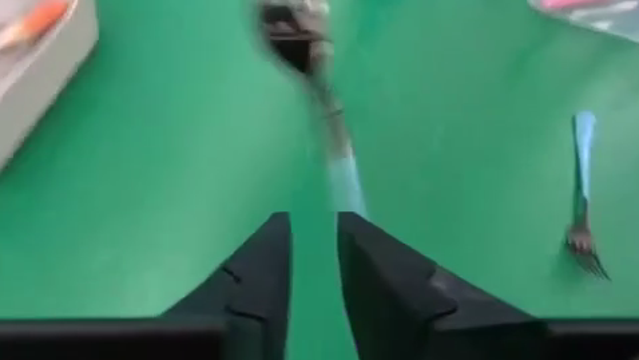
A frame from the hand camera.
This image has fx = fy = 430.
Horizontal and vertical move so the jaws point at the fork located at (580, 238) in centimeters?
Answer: Right 23.5 centimetres and down 12.4 centimetres
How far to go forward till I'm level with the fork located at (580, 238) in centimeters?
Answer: 20.5 centimetres
